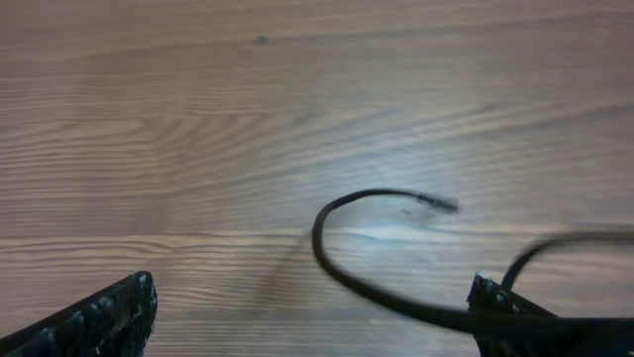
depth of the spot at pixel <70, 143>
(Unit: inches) About 13.5in from the camera.
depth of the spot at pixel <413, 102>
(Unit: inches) About 13.0in from the camera.
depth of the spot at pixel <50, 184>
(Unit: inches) About 13.1in from the camera.
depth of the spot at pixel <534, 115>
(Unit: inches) About 12.6in from the camera.
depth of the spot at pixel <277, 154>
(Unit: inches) About 12.8in from the camera.
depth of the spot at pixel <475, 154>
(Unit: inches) About 12.4in from the camera.
